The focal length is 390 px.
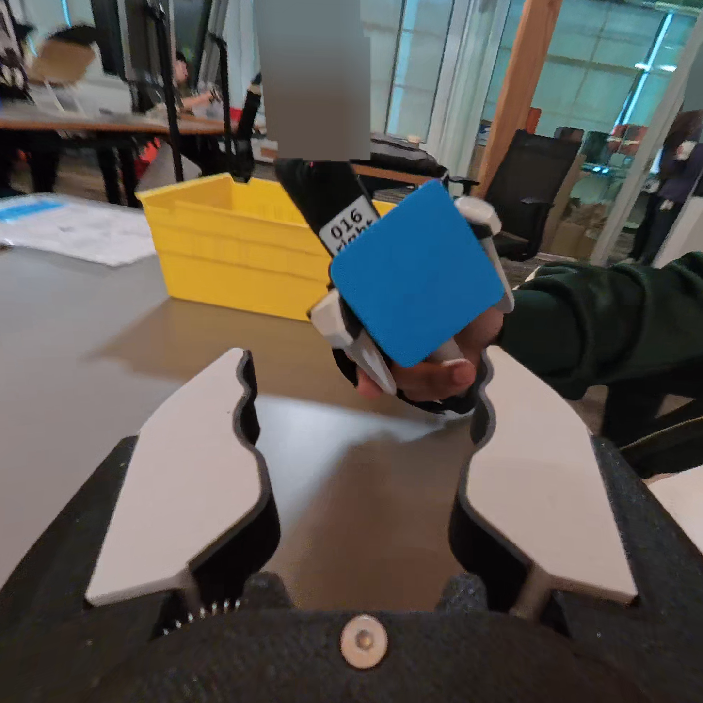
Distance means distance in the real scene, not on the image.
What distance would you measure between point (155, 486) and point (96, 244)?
0.581 m

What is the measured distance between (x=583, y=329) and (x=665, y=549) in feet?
0.966

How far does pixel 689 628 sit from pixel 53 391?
348 mm

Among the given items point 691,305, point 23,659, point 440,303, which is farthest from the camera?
point 691,305

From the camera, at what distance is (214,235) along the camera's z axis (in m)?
0.387

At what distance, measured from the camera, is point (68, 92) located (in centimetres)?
235.5

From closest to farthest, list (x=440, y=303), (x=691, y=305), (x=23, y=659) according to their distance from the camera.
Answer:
(x=23, y=659)
(x=440, y=303)
(x=691, y=305)

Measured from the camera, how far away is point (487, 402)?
9.6 centimetres

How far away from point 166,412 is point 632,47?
7008 mm

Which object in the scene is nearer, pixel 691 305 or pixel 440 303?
pixel 440 303

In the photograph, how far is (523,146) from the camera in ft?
7.777

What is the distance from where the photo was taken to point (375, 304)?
142 millimetres

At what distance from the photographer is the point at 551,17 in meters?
2.253

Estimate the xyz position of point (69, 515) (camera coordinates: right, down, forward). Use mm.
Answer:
(-51, 30, 71)

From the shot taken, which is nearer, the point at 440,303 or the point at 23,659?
the point at 23,659

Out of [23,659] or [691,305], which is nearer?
[23,659]

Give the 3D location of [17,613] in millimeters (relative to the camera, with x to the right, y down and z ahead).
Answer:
(-48, 38, 57)

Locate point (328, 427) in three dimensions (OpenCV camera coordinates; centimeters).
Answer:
(-1.5, 5.7, 28.4)

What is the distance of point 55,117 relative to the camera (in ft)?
6.837

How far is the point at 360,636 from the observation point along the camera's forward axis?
5.0 cm

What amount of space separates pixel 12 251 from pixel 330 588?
1.807 ft

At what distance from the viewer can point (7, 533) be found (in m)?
0.192

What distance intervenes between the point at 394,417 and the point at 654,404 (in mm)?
289
